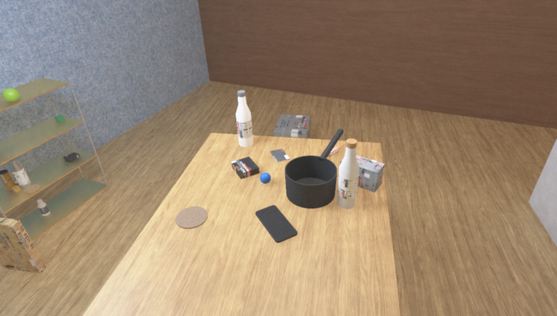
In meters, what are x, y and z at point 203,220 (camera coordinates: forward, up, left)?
(1.090, -0.194, 0.232)

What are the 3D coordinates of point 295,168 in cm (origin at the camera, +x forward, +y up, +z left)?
(122.0, -3.8, -5.8)

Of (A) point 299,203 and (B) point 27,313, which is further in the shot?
(B) point 27,313

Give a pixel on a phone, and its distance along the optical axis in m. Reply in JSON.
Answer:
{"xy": [276, 224], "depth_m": 1.060}

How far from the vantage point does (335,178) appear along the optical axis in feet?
3.642

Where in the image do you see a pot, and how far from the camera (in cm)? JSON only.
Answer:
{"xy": [312, 175], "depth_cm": 125.2}

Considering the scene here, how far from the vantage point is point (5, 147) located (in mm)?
2173

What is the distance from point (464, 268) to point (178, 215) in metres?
1.664

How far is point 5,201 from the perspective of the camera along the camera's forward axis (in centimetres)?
217.3

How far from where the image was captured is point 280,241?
100.5 centimetres

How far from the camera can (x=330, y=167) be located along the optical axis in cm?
118.8

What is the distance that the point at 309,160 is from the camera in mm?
1221

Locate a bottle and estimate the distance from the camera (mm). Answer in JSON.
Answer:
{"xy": [348, 177], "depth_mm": 1051}

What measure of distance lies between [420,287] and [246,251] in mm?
1307

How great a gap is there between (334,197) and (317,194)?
92mm

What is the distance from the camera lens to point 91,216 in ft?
8.068

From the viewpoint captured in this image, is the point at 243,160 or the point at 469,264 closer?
the point at 243,160

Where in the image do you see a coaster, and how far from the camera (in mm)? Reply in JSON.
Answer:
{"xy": [191, 217], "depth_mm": 1104}

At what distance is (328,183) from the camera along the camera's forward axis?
3.563 feet

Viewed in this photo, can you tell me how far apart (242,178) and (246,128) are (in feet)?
0.793

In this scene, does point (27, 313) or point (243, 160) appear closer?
point (243, 160)
